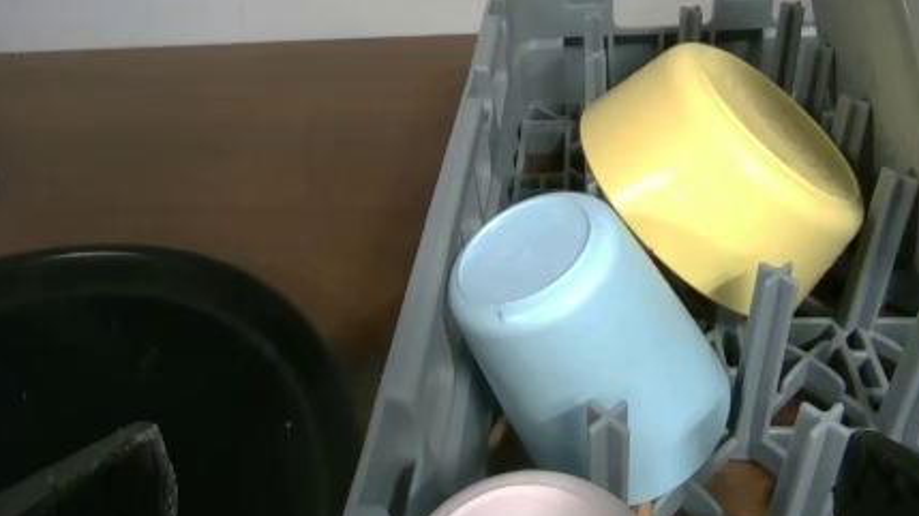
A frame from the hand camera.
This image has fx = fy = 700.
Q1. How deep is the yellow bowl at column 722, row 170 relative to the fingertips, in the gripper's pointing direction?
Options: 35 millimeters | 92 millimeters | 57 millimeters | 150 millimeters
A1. 150 millimeters

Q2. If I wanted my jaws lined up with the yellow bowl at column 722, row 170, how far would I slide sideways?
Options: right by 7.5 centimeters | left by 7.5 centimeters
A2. right by 7.5 centimeters

